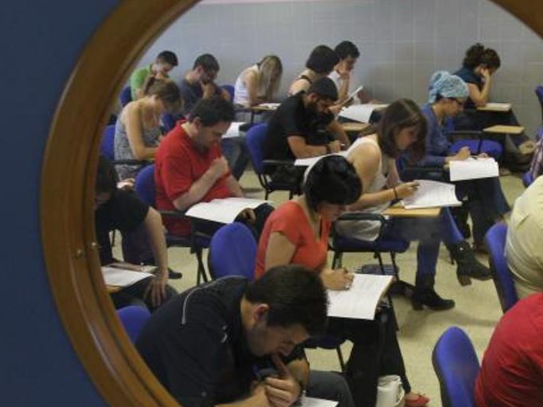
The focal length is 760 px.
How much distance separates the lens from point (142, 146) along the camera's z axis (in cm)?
454

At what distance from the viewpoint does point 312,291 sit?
1925 mm

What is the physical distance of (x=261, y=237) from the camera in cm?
290

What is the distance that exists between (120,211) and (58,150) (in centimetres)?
192

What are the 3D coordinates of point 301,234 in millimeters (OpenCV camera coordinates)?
(111, 114, 2800)

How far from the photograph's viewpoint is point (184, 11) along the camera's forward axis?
4.01ft

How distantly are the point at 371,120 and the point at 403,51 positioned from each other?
41.1 inches

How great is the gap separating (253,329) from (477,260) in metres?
2.77

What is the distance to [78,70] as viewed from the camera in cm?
122

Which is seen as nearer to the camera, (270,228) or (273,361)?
(273,361)

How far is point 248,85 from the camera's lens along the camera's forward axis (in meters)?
6.23

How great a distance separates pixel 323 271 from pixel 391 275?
36 centimetres

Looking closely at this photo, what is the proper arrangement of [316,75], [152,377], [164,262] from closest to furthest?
[152,377] < [164,262] < [316,75]

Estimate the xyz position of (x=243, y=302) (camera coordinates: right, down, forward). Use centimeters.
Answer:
(-8, 26, 203)

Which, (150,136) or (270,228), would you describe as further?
(150,136)

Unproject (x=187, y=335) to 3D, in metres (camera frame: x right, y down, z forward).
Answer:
(-0.22, 0.34, 1.97)

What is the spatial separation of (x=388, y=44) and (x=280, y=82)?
3.36ft

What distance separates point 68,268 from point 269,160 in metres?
3.21

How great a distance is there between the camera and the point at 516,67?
6479 millimetres

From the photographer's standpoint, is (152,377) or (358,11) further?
(358,11)

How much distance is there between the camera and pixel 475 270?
4310 millimetres

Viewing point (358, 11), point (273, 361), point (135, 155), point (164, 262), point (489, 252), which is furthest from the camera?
point (358, 11)

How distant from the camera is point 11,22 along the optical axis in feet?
4.07
